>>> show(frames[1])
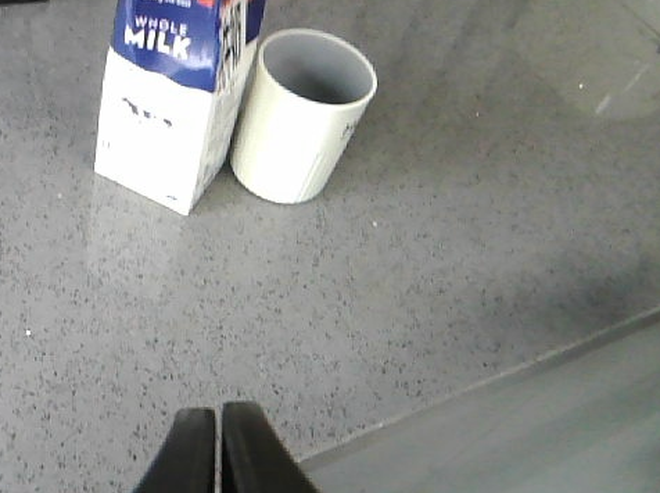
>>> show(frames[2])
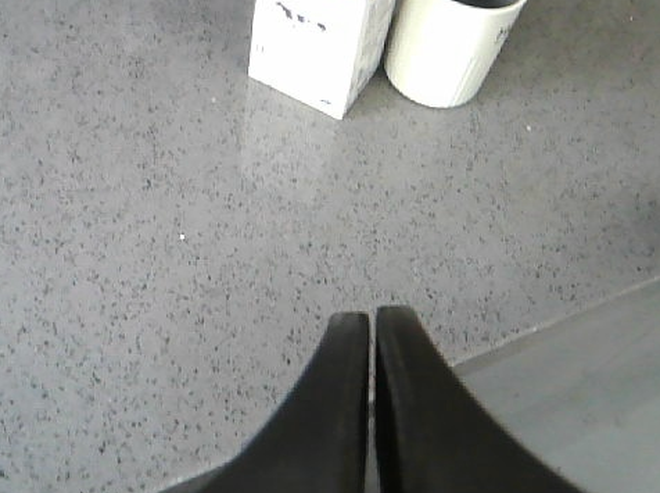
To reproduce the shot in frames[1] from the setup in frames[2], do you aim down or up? up
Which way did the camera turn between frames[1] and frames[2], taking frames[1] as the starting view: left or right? left
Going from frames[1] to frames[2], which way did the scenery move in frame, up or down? up
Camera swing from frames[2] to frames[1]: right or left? right
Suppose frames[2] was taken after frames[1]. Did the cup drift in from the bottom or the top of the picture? the bottom
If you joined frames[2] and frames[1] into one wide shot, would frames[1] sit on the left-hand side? no
